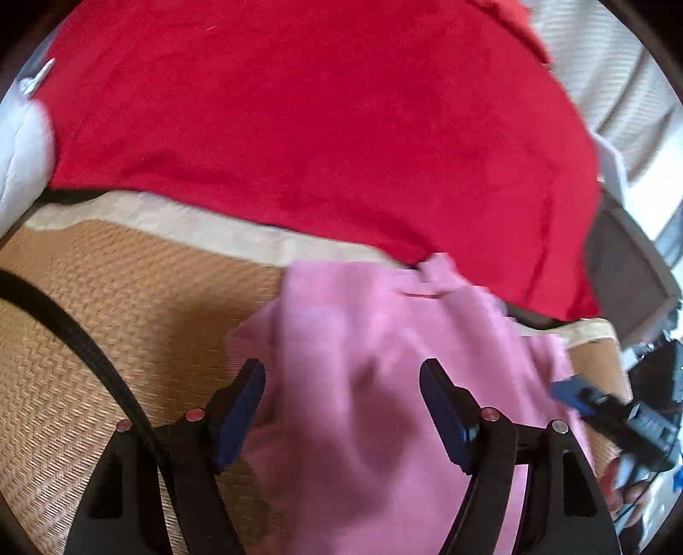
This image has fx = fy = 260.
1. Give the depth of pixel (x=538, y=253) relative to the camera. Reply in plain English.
From where the picture was taken, pixel (x=538, y=253) is about 12.9 inches away.
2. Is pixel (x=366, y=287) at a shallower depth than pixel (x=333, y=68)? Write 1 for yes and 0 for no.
1
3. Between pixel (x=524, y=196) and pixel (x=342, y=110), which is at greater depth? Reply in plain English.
Ranking pixel (x=524, y=196) and pixel (x=342, y=110) by depth, the farther comes out as pixel (x=524, y=196).
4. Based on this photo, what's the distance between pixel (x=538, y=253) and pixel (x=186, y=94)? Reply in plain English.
Going straight from pixel (x=538, y=253) to pixel (x=186, y=94) covers 20.9 inches.
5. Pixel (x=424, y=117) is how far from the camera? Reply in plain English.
Relative to the camera, pixel (x=424, y=117) sits at a depth of 10.1 inches.
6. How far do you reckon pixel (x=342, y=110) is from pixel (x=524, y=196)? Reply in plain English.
Measured in 3D, the distance from pixel (x=342, y=110) to pixel (x=524, y=196) is 11.5 inches.
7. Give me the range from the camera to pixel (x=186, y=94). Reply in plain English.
From where the picture was taken, pixel (x=186, y=94) is about 7.5 inches away.
